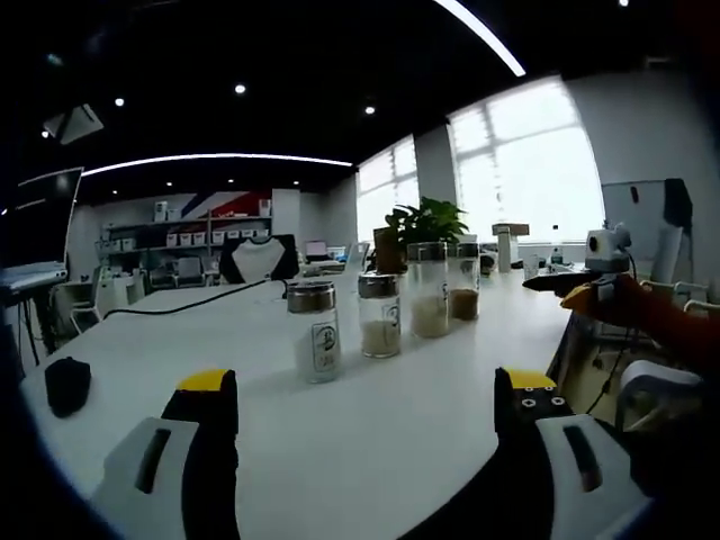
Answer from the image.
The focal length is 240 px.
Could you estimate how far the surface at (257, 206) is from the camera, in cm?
I'd say 477.9 centimetres.
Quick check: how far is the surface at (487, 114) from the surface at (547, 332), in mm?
The distance is about 2900 millimetres.
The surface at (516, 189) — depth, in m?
2.004 metres, roughly.
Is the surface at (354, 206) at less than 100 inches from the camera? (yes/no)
no
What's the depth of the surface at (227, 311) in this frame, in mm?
470 millimetres from the camera.
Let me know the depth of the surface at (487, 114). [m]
Maybe 2.086 metres.
